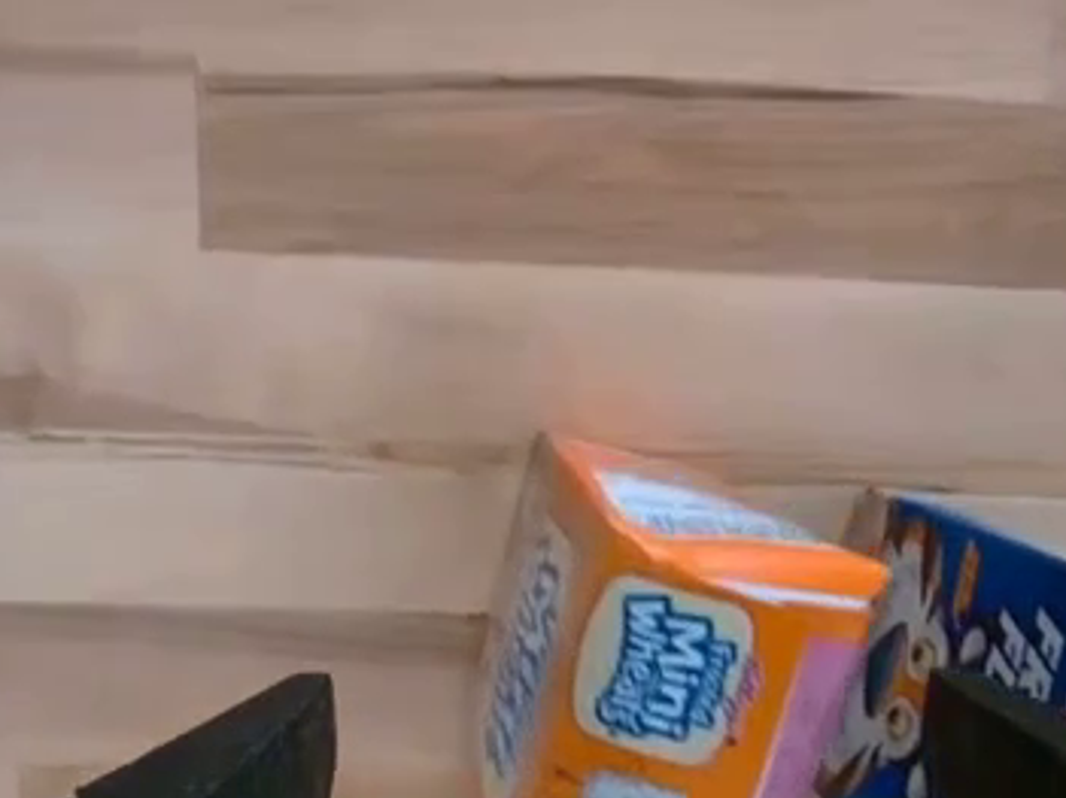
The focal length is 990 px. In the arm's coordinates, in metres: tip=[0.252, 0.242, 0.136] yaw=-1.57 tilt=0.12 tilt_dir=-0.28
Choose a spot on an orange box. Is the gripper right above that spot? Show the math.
Orange box: at (681, 620)
Where the gripper would land: (620, 643)
Error right in the image ≈ 0.008 m
Error up in the image ≈ 0.004 m
Image right, in the arm's axes = (cos(yaw), sin(yaw)) = (cos(-1.57), sin(-1.57)) = (0.001, -1.000)
Image up, in the arm's axes = (-sin(yaw), cos(yaw)) = (1.000, 0.001)
Move = error right · image right + error up · image up = 0.008 · (0.001, -1.000) + 0.004 · (1.000, 0.001) = (0.004, -0.008) m
Target = tip + move = (0.252, 0.242) + (0.004, -0.008) = (0.256, 0.234) m
Length of the move = √(0.004² + (-0.008)²) = 0.009 m
Lined up (within 0.02 m)? 0.009 < 0.02, so yes
